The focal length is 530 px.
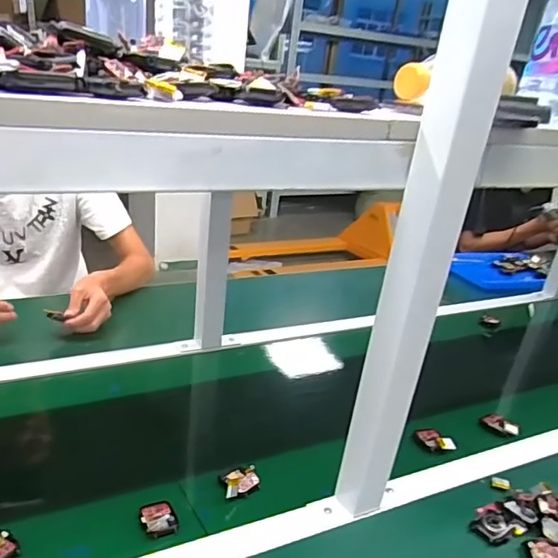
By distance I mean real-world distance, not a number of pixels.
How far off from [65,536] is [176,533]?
11.4 centimetres

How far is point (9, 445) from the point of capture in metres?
1.08

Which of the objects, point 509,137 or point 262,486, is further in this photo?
point 262,486

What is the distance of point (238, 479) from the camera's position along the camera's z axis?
1.907 ft

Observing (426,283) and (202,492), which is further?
(202,492)

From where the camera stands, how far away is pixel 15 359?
0.87 metres

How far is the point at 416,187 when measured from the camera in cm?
48.2

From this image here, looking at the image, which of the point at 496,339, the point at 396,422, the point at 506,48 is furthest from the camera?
the point at 496,339

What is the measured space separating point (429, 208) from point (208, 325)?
0.51 meters

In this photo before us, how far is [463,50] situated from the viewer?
438 millimetres

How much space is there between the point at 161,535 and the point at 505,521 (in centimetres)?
38.7

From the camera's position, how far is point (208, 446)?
3.212 feet

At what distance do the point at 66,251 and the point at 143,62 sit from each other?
0.83m

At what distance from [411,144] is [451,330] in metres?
0.81

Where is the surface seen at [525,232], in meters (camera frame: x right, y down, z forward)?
(0.704, -0.115, 1.644)

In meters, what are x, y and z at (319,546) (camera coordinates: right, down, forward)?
(0.043, 0.284, 0.524)

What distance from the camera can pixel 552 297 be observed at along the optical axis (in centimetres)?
128.8

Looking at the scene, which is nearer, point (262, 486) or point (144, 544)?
point (144, 544)

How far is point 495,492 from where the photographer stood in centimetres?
63.8

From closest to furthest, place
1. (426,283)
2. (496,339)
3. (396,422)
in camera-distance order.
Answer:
(426,283) → (396,422) → (496,339)

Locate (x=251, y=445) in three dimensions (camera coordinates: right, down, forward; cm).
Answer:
(-8.8, 53.0, 159.5)

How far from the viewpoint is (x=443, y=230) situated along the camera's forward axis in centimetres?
47.7

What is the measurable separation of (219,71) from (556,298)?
110.5 cm
